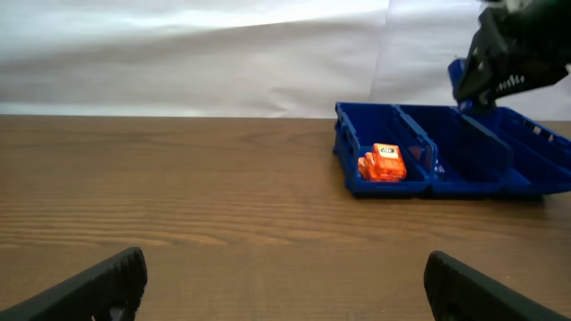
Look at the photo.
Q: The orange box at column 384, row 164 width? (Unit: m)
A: 0.04
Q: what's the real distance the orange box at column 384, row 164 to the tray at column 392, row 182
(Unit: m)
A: 0.03
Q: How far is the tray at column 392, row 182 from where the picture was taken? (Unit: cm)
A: 37
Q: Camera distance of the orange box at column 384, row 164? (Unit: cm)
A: 39
